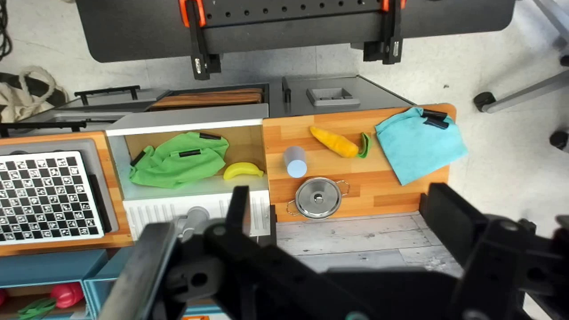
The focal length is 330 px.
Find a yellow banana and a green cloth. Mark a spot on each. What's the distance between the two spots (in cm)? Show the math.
Yellow banana: at (243, 170), depth ~ 80.5 cm
Green cloth: at (180, 162), depth ~ 77.2 cm
Offset in the image plane ~ 14.7 cm
Depth offset = 80.5 - 77.2 = 3.3 cm
Distance = sqrt(offset in the image plane**2 + depth offset**2) = sqrt(14.7**2 + 3.3**2) = 15.1 cm
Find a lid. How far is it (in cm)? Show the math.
Pixel: (328, 199)
Edges: (299, 187), (337, 209)
Span in the image = sqrt((337 - 299)**2 + (209 - 187)**2) = 44 px
Actual span ~ 9.4 cm
Depth = focal length * actual span / span in the image = 330 * 9.4 / 44 = 70.5 cm
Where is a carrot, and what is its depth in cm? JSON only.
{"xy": [335, 142], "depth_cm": 65.9}
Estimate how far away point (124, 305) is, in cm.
7.7
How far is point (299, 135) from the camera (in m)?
0.685
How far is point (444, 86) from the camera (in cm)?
122.2
